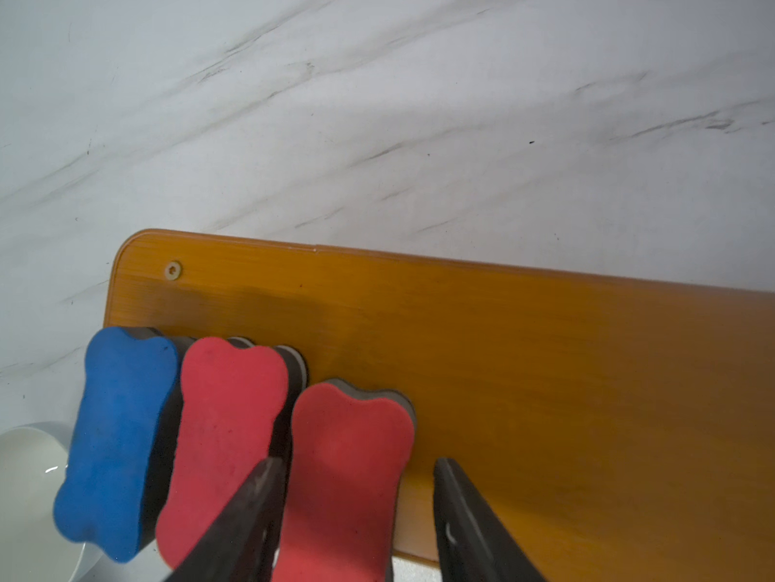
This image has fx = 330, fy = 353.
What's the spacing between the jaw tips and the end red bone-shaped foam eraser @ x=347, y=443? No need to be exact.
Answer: 1 centimeter.
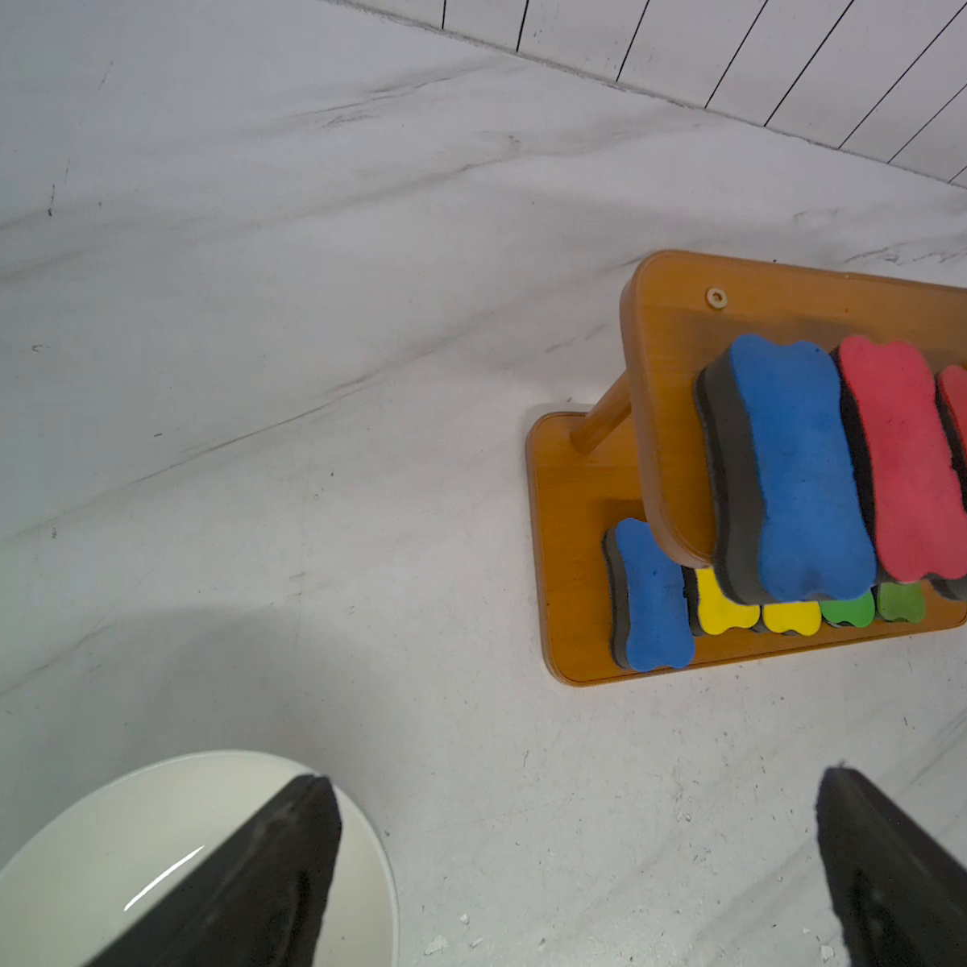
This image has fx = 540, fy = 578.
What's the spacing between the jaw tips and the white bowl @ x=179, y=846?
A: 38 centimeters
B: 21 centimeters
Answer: B: 21 centimeters
